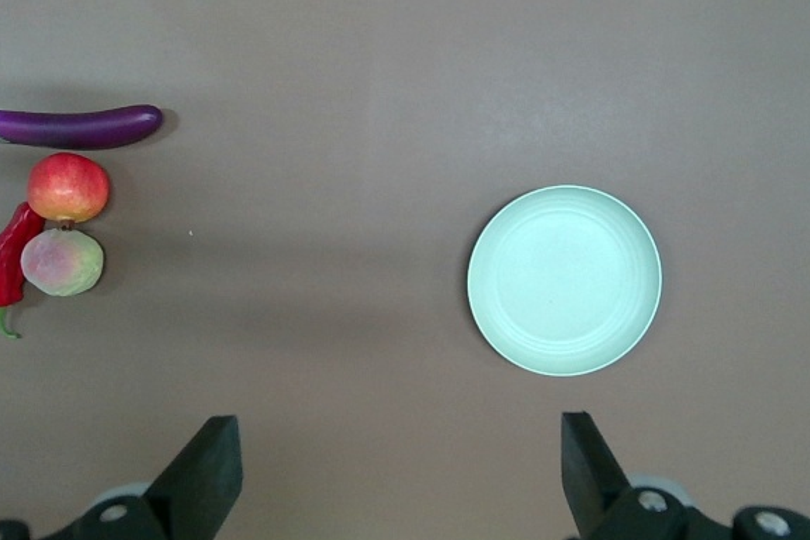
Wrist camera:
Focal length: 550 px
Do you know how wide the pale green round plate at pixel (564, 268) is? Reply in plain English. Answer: 0.224 m wide.
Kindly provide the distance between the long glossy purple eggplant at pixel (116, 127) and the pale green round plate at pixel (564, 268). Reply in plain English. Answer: Close to 0.541 m.
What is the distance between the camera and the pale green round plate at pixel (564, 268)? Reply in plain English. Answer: The pale green round plate at pixel (564, 268) sits about 0.644 m away.
